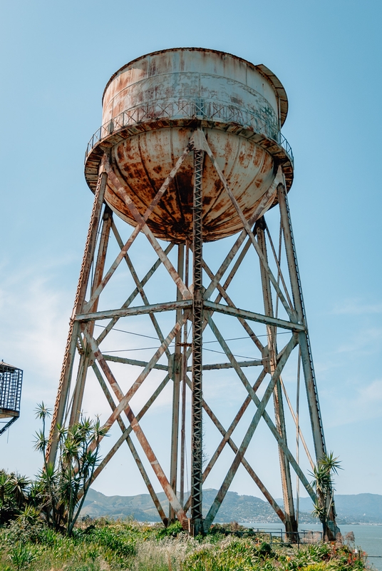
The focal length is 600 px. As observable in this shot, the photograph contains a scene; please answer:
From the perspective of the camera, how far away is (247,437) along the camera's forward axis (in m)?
17.8

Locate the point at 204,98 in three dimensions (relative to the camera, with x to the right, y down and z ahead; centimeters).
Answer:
(45, -608, 1958)

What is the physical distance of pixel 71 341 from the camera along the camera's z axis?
60.5 ft

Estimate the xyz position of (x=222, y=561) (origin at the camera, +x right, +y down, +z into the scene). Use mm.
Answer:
(636, 5652, 12359)

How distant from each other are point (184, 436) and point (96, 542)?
731 cm

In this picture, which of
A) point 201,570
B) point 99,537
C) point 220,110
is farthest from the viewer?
point 220,110

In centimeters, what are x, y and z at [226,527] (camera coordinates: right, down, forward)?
(139, 933, 2322)

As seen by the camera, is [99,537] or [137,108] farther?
[137,108]

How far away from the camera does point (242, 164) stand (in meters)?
19.9

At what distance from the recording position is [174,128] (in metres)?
19.3

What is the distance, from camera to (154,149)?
63.7 feet

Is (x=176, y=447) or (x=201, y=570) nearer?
(x=201, y=570)

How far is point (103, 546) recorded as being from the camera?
14156 millimetres

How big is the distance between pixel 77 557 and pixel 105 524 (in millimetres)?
11154

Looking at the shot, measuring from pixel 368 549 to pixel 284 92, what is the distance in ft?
236

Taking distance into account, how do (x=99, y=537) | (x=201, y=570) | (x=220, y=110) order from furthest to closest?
(x=220, y=110) > (x=99, y=537) > (x=201, y=570)

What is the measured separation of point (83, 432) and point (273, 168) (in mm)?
10939

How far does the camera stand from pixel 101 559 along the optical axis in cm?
1277

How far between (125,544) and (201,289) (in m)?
7.03

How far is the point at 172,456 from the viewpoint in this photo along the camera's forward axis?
2170 cm

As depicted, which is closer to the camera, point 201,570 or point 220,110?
point 201,570

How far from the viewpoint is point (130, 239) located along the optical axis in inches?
745

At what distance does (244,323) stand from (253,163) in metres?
6.09
